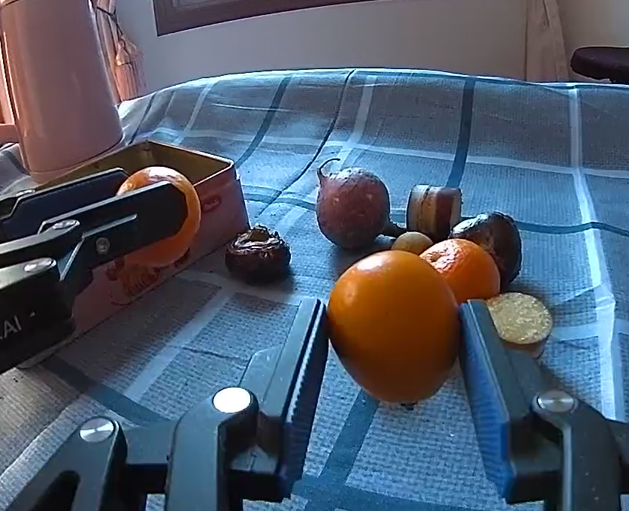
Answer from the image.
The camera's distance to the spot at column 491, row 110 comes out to 39.4 cm.
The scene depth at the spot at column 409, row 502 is 14.9 cm.
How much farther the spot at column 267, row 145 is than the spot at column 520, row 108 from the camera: 7.4 cm.
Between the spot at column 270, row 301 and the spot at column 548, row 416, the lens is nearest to the spot at column 548, row 416.
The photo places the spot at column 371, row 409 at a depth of 19.0 cm.
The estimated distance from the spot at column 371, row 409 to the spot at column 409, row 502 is 4.8 cm.
